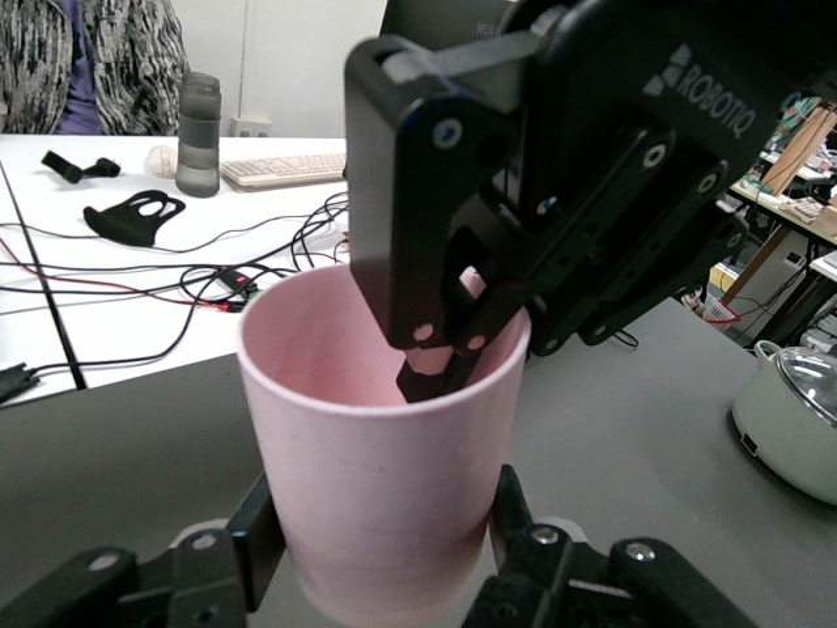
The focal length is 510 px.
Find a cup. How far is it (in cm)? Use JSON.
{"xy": [382, 480], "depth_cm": 9.8}
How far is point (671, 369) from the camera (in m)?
0.974
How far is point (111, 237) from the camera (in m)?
0.807
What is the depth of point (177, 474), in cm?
53.4
